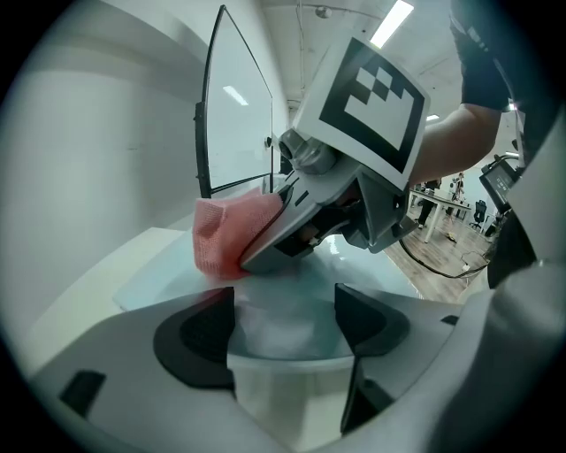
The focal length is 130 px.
(1) Find the depth of the surface at (183,217).
Solution: 25.5 in
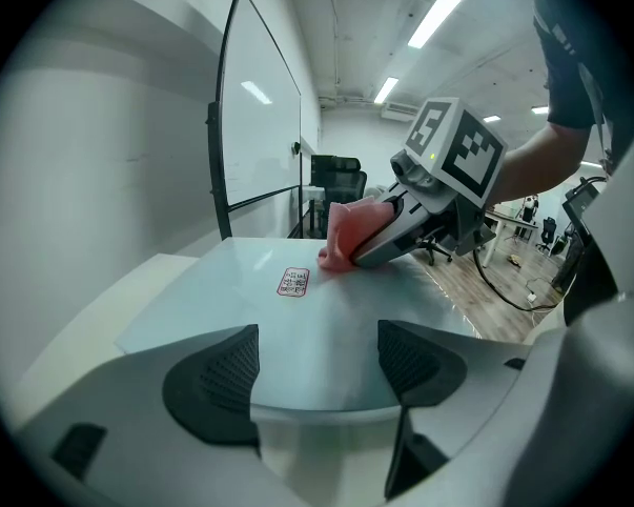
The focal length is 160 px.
(2) Find the depth of the surface at (359,117).
Solution: 154.9 in
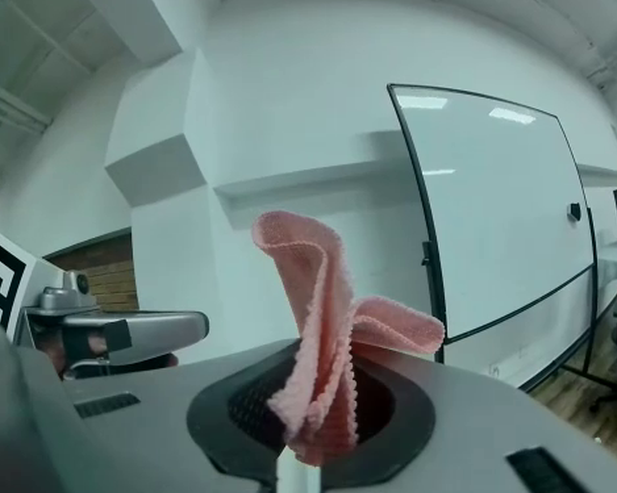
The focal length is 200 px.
(3) Find the depth of the surface at (150,291).
Solution: 26.2 in
